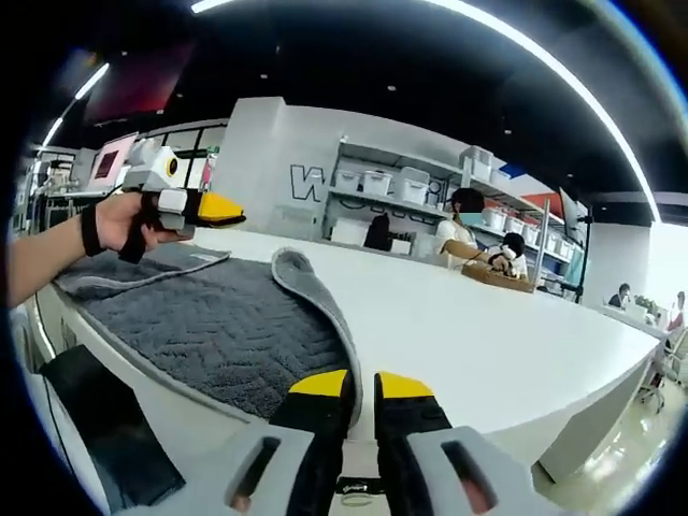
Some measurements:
- What is the depth value of the surface at (535, 160)?
A: 250.5 cm B: 507.1 cm
- A
- Estimate how far the surface at (244, 318) lies from the surface at (390, 303) in the physical scene.
A: 21.2 cm B: 14.1 cm
- A
- How far away does the dark grey towel seen at (220, 323) sit from the point where this was shot?
A: 8.8 cm B: 15.4 cm
- B
- How far away from the viewer does the plain white desk seen at (473, 323) sit?
A: 29.8 cm B: 14.6 cm
- A
- Find out if the surface at (390, 303) is farther than 50 cm from the camera
A: No B: Yes
- A
- What's farther from the viewpoint: the surface at (546, 268) or the surface at (244, 318)?
A: the surface at (546, 268) B: the surface at (244, 318)
- A
